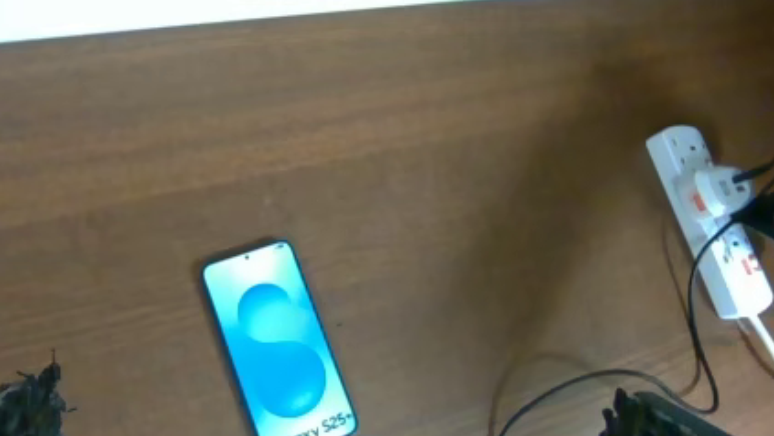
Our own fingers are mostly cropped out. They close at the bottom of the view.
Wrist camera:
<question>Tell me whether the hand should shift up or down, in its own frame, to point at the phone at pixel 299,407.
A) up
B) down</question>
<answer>B</answer>
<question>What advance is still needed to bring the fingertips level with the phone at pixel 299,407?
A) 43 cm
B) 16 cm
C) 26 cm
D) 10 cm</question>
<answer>C</answer>
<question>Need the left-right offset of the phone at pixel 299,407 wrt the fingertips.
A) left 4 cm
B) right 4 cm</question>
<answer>A</answer>
